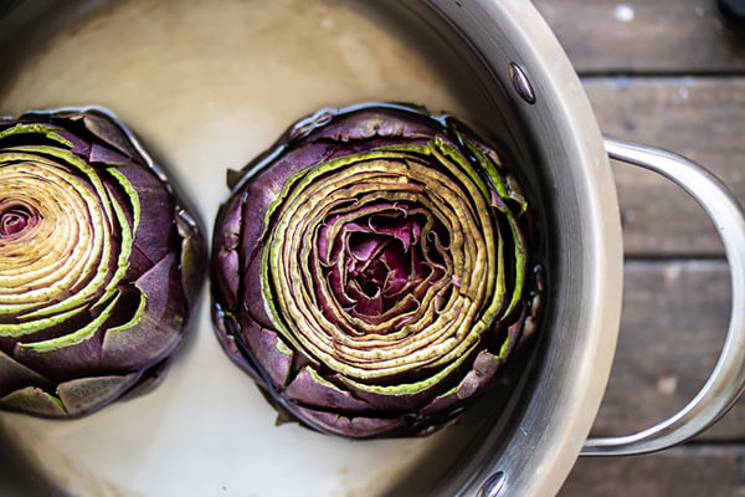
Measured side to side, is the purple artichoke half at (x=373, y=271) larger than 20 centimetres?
Nope.
